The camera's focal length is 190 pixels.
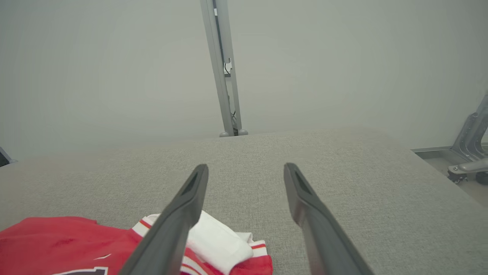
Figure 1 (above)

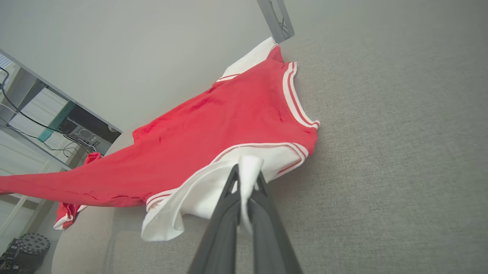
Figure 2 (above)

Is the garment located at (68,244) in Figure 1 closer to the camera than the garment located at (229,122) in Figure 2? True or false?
True
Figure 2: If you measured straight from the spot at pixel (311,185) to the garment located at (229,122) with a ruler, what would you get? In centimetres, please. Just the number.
15.5
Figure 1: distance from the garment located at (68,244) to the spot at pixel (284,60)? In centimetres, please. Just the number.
67.0
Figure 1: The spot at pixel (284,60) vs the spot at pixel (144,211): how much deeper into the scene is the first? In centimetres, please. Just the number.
35.4
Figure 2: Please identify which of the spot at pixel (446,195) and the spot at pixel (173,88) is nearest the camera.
spot at pixel (446,195)
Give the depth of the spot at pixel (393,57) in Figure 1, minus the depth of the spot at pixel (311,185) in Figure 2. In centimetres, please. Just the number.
41.8
